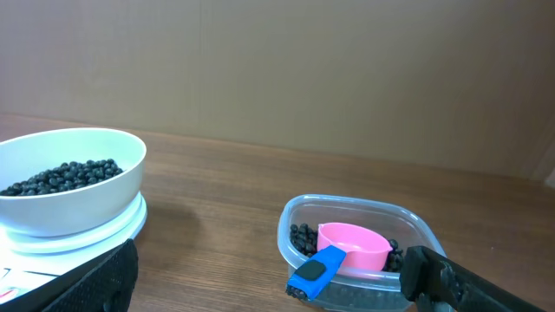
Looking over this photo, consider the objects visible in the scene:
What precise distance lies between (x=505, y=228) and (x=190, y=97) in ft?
2.053

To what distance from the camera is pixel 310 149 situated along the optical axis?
641 millimetres

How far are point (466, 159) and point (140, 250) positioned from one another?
0.656 metres

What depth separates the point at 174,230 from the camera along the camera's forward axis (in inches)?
14.46

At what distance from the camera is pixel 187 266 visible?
1.041ft

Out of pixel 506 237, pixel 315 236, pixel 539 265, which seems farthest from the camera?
pixel 506 237

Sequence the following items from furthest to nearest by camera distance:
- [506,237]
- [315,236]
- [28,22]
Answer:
[28,22]
[506,237]
[315,236]

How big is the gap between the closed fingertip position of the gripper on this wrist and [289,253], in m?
0.169

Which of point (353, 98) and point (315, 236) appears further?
point (353, 98)

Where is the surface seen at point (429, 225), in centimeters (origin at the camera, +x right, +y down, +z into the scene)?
(23.8, 10.8, 42.9)

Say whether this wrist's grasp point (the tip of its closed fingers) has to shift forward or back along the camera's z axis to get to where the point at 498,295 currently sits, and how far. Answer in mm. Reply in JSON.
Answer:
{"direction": "back", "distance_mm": 33}

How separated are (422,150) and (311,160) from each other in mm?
250

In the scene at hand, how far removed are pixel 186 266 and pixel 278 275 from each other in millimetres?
105

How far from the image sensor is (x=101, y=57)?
0.596 metres

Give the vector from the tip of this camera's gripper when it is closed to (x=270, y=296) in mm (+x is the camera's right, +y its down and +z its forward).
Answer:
(-3, 113, 197)

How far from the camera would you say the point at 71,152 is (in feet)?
1.235

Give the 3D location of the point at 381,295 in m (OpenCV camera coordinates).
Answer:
(0.091, 0.119, 0.238)

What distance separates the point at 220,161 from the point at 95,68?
1.161 ft

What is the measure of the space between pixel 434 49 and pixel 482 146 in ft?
0.801

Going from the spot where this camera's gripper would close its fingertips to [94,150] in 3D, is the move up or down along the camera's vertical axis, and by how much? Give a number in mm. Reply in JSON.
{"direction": "up", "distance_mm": 42}

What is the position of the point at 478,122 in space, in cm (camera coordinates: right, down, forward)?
(42.4, -6.9, 58.0)

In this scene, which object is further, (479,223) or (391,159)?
(391,159)

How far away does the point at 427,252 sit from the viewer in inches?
3.41

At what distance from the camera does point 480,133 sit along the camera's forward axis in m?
0.590

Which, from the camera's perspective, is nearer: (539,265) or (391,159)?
(539,265)

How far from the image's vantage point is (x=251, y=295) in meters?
0.291

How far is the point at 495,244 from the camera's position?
1.324ft
